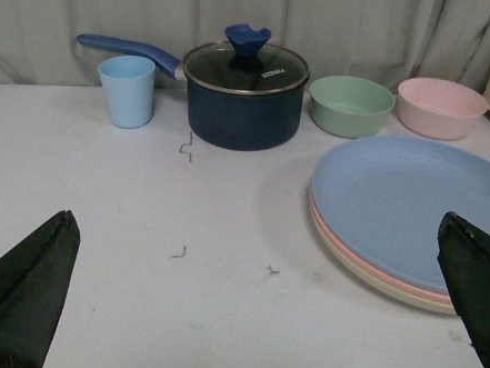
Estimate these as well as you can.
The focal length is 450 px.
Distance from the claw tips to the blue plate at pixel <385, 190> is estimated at 17.5 in.
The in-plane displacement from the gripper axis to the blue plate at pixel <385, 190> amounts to 7.5 in right and 9.8 in down.
